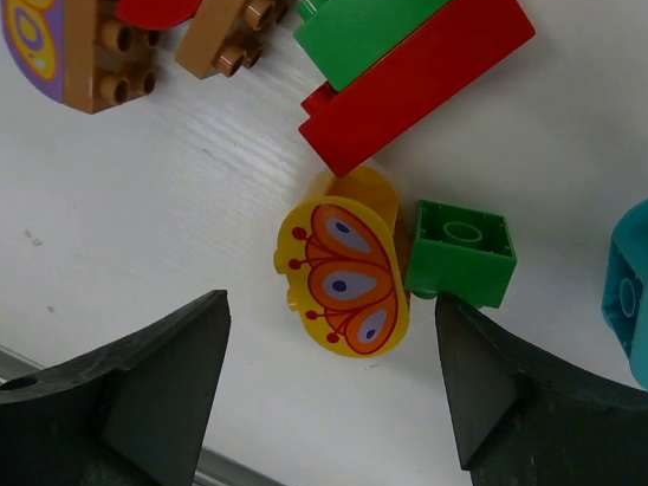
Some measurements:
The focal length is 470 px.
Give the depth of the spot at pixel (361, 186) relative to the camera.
15.5 centimeters
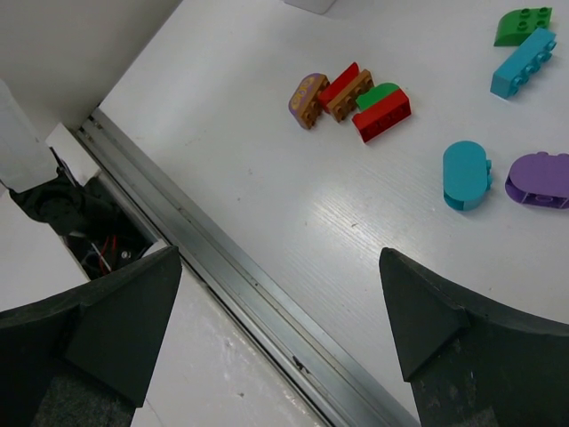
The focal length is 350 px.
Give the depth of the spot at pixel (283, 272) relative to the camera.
40.9 centimeters
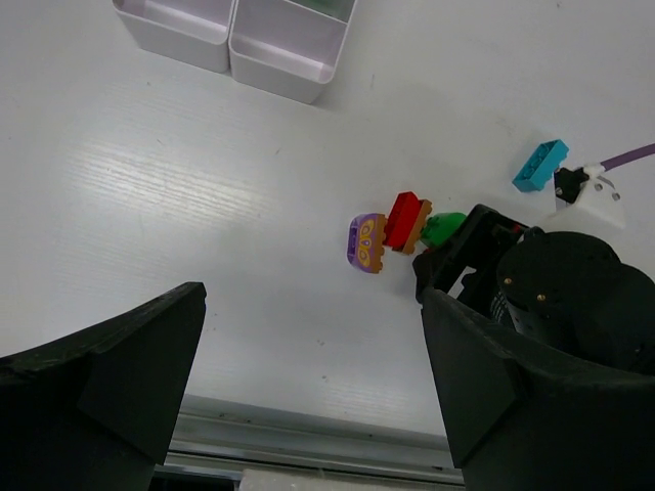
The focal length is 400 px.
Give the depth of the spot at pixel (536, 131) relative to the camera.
49.5 centimeters
